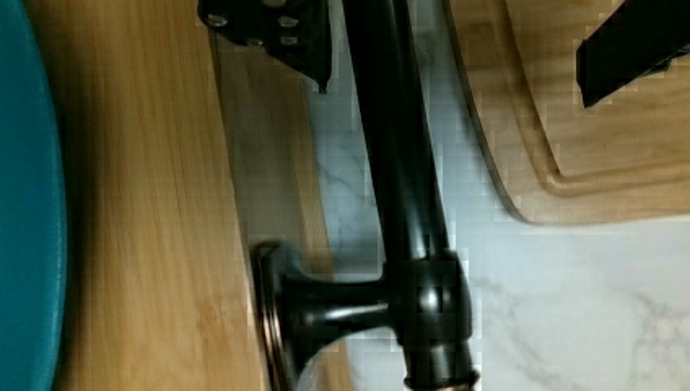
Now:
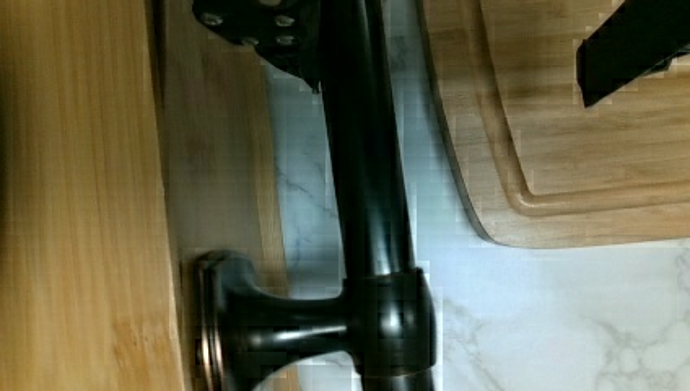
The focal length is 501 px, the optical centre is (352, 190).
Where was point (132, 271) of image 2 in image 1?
[209, 257]
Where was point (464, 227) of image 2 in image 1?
[498, 210]
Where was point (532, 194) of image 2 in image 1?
[563, 175]
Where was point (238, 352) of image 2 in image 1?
[293, 329]
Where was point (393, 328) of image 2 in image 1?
[431, 304]
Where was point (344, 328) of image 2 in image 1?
[386, 306]
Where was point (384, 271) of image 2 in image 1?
[421, 254]
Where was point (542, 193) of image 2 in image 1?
[573, 173]
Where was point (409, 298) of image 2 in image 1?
[446, 280]
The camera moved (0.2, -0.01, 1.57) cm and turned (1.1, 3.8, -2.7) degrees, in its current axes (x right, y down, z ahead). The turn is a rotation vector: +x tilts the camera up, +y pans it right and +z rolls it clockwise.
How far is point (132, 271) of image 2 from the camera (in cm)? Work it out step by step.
Match in image 1: (209, 257)
Lens distortion: small
With the camera's turn undone = (209, 257) rotated by (-1.1, -3.8, 2.7) degrees = (169, 261)
Parallax in x = 169 - 132 = 37 px
Pixels from centre = 169 - 352 = -183 px
Depth = (focal length * move right - pixels from centre * move ahead) / parallax = (501 * 0.2 - (-183) * 1.57) / 37 = (100.2 - (-287.31)) / 37 = 387.51 / 37 = 10.5 cm
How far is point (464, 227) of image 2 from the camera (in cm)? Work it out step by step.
Match in image 1: (498, 210)
Lens distortion: small
With the camera's turn undone = (498, 210) rotated by (-1.1, -3.8, 2.7) degrees = (461, 225)
Parallax in x = 461 - 464 = -3 px, too small to triangulate
Depth by eye: about 23.6 cm
